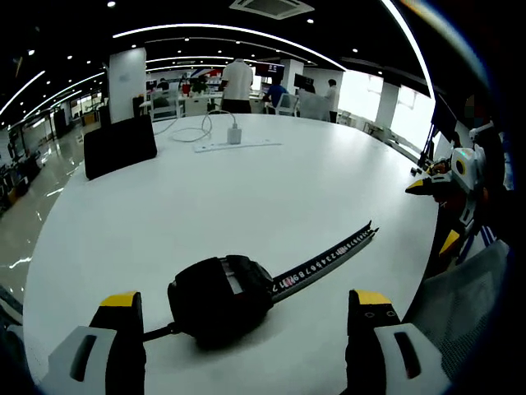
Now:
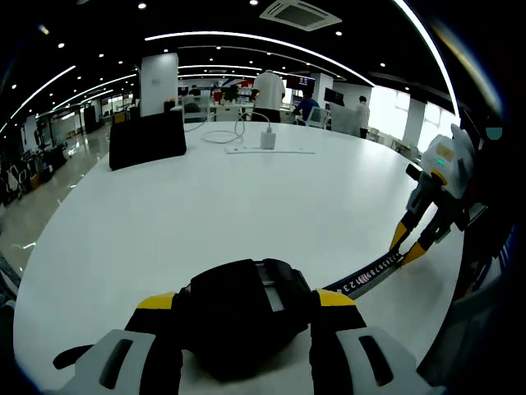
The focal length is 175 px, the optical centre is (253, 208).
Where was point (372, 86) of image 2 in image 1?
[344, 71]
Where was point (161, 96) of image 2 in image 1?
[130, 93]
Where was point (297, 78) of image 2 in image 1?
[267, 66]
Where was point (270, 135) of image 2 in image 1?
[237, 130]
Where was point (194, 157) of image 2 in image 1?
[165, 159]
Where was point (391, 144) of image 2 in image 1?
[364, 126]
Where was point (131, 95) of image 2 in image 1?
[99, 94]
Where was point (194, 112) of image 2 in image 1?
[163, 106]
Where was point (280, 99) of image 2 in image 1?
[249, 87]
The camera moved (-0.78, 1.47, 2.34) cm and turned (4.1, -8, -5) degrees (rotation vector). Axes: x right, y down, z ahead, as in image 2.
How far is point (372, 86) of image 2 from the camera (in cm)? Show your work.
Same point in image 1: (344, 71)
Lens distortion: too large to triangulate
Estimated depth ≈ 408.6 cm
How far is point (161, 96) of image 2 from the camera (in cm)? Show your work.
Same point in image 1: (130, 93)
Lens distortion: too large to triangulate
Estimated depth ≈ 412.5 cm
